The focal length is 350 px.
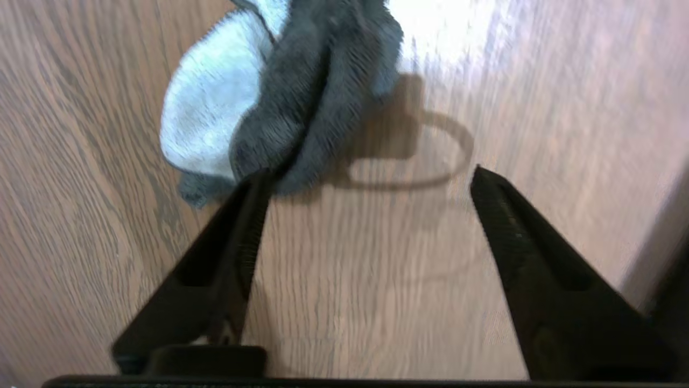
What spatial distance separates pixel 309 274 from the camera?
30.0cm

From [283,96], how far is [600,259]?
299mm

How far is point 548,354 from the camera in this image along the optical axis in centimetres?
7.9

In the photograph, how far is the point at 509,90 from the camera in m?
0.225

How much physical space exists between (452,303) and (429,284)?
0.115ft

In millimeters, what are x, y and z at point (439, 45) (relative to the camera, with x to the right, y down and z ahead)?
(59, -87, 209)

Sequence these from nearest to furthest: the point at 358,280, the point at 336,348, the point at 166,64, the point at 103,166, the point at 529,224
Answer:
the point at 529,224 → the point at 166,64 → the point at 103,166 → the point at 358,280 → the point at 336,348

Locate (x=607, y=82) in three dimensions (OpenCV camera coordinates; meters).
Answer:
(0.173, -0.069, 0.223)

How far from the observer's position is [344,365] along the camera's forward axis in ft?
1.186

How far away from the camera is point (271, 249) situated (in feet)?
0.943

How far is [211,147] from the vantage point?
0.211 metres

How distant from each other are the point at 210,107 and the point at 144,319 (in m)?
0.161

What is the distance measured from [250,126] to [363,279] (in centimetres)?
18.0

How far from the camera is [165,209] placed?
0.884 feet

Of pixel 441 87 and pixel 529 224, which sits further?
pixel 441 87

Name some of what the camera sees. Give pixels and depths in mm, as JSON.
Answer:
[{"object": "cloth", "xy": [280, 92], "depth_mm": 158}, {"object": "floor", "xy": [376, 243], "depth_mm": 284}]

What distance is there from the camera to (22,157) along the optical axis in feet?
0.818

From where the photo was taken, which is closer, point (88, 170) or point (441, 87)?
point (441, 87)
